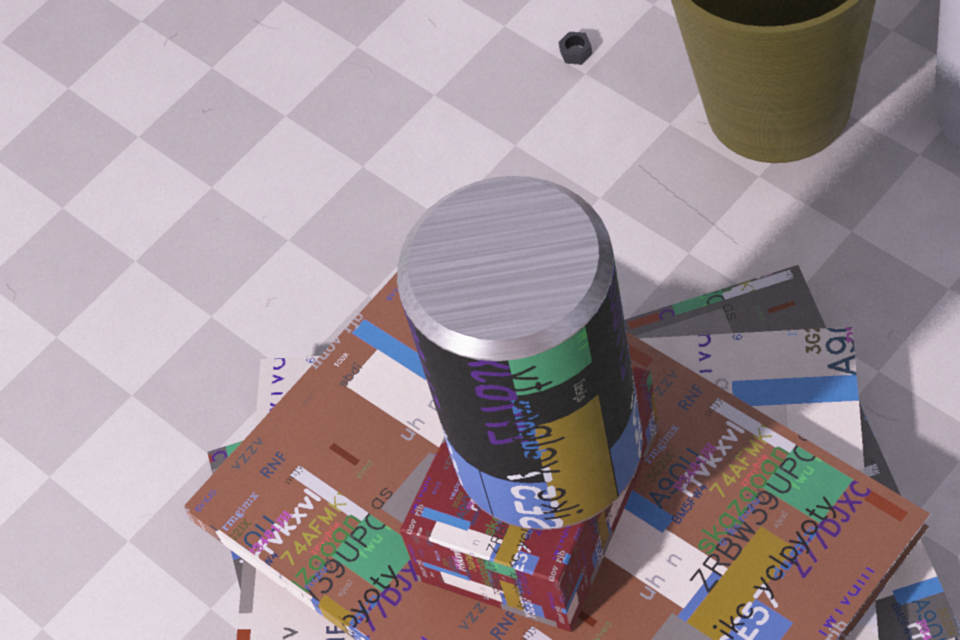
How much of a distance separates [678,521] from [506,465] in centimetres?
10.8

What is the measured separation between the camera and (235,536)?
794mm

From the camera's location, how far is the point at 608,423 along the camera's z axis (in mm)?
686

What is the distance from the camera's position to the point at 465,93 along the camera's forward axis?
0.937 m

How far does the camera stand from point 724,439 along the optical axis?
78.7 cm

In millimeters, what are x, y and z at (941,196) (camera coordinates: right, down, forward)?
(188, -50, 874)

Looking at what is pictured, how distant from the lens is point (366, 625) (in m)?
0.768

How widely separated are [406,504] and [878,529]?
0.172 m

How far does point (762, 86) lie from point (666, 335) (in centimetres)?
10.4

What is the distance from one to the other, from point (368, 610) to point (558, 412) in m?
0.148

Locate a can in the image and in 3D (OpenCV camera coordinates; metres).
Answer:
(524,349), at (0.013, 0.009, 0.629)

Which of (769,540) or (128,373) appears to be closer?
(769,540)

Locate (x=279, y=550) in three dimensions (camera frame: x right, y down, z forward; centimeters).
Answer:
(-7.4, 8.5, 78.8)

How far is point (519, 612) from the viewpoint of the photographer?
75.8cm

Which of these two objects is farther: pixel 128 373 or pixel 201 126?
pixel 201 126

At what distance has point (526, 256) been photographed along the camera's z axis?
0.642 meters

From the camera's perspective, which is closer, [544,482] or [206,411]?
[544,482]

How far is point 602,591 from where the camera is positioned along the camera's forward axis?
2.499 feet
